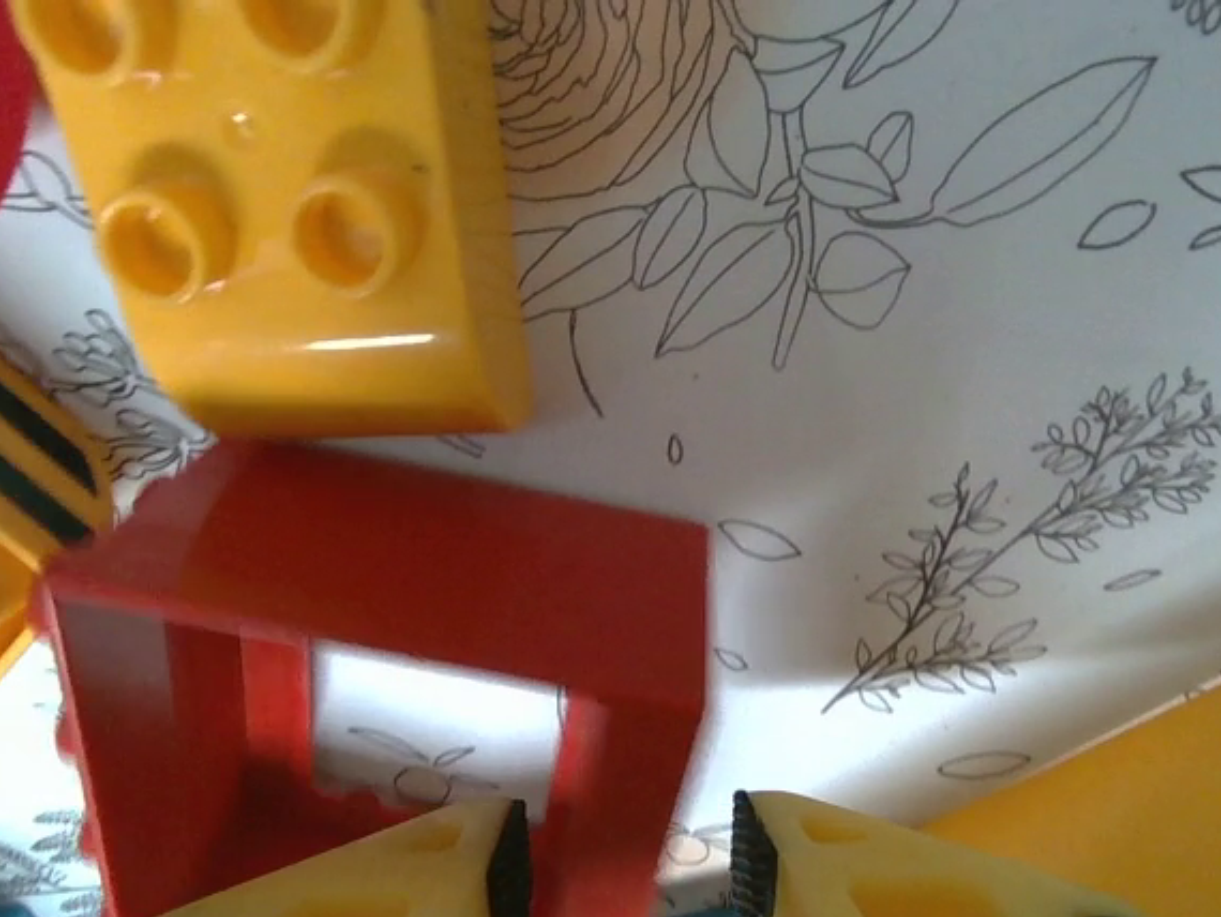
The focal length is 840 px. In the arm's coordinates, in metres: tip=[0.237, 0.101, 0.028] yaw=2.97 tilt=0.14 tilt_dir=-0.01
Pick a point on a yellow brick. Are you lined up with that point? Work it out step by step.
Yellow brick: pixel (273, 204)
Spot straight below the gripper: (631, 832)
Gap right in the picture ≈ -0.028 m
Gap up in the picture ≈ 0.066 m
Picture right, in the arm's axes = (cos(yaw), sin(yaw)) = (cos(2.97), sin(2.97)) = (-0.985, 0.171)
Picture up, in the arm's axes = (-sin(yaw), cos(yaw)) = (-0.171, -0.985)
Move = gap right × picture right + gap up × picture up = -0.028 × (-0.985, 0.171) + 0.066 × (-0.171, -0.985) = (0.016, -0.070) m
Goal = tip + move = (0.237, 0.101) + (0.016, -0.070) = (0.253, 0.031) m
Length of the move = √(0.016² + (-0.070)²) = 0.072 m
Lined up (within 0.02 m)? 0.072 ≥ 0.02, so no
